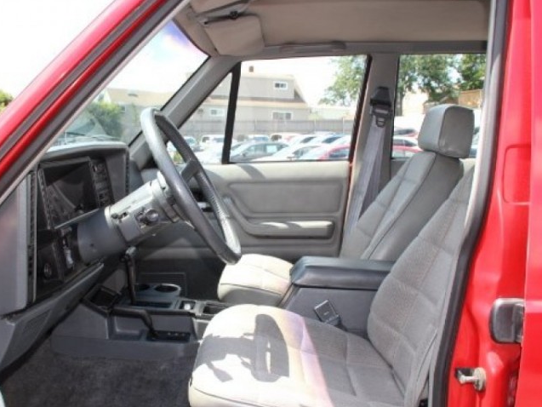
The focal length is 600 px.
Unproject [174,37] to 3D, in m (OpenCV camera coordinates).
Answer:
(-0.47, -0.81, 2.97)

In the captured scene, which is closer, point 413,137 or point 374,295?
point 374,295

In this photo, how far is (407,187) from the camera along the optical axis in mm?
2650

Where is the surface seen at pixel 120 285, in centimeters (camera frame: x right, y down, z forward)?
(-75, 41, 293)

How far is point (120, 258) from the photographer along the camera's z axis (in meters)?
2.74

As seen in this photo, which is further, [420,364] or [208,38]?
[208,38]

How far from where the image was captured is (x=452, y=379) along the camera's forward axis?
1.29 metres

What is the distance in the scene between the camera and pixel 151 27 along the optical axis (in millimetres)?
1349

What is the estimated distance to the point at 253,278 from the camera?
279 centimetres

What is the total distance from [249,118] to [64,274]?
177 cm

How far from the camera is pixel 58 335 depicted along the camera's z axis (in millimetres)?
2587

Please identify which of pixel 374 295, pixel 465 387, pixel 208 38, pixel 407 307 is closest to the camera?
pixel 465 387

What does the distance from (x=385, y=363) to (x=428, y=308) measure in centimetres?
32

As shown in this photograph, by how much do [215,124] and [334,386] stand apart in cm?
219

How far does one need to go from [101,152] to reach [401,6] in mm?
1433

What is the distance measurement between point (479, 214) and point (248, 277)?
167 centimetres

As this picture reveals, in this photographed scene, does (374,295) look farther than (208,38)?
No

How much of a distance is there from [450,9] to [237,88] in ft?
4.03

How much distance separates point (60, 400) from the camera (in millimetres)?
2349

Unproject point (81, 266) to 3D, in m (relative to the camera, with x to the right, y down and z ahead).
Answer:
(-0.70, 0.23, 2.19)

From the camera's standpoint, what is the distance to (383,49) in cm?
349

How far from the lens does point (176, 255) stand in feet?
11.2

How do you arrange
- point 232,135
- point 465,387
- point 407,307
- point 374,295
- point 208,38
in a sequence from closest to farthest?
point 465,387 → point 407,307 → point 374,295 → point 208,38 → point 232,135
